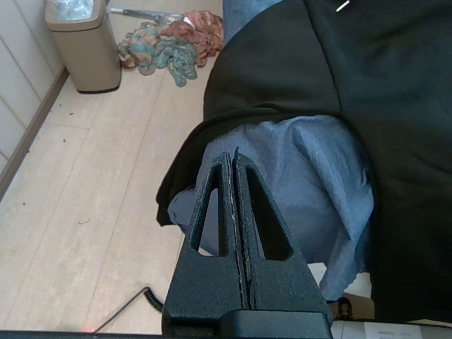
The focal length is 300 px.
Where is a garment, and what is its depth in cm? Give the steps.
Location: (302, 149)
Endpoints: (240, 126), (368, 241)
Size in pixels = √((368 − 240)² + (241 − 126)²) = 172 px
Physical size ≈ 20.4 cm
Distance = focal length × physical size / size in pixels = 300 × 20.4 / 172 = 35.6 cm
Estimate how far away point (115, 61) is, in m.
1.178
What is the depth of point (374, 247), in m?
0.356
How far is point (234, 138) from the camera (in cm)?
36.8
